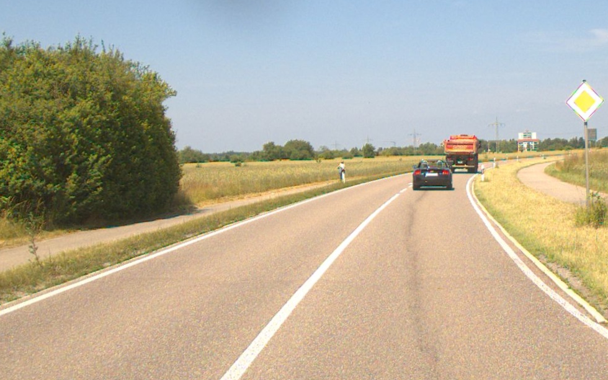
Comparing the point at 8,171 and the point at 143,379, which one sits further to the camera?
the point at 8,171

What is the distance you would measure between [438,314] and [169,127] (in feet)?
102

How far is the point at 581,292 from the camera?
11461 mm

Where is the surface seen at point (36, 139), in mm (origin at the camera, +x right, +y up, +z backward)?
(-7824, 1432, -30506)

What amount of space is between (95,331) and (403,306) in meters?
3.10

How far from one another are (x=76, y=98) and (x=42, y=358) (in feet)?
85.7

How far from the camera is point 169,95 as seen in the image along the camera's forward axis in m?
39.5

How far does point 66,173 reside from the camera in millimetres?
32051

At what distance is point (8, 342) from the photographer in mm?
8825

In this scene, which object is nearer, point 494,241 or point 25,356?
point 25,356

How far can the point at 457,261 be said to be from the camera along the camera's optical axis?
1480 cm

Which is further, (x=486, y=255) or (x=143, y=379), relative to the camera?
(x=486, y=255)

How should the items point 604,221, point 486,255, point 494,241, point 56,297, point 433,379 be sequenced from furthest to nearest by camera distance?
point 604,221 → point 494,241 → point 486,255 → point 56,297 → point 433,379

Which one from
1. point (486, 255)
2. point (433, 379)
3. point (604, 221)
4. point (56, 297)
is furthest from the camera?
point (604, 221)

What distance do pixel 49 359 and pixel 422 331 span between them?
10.4 ft

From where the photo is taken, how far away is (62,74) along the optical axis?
32.8 meters

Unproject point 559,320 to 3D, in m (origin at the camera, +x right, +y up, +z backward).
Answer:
(2.44, -1.20, -9.47)

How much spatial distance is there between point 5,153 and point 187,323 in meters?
22.0

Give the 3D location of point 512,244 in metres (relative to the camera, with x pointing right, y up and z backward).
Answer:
(3.70, -0.93, -17.58)

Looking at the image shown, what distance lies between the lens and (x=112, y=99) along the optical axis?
34.5 metres

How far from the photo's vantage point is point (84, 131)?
32.2m

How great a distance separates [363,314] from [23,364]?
10.9 ft

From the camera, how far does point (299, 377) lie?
23.3 ft
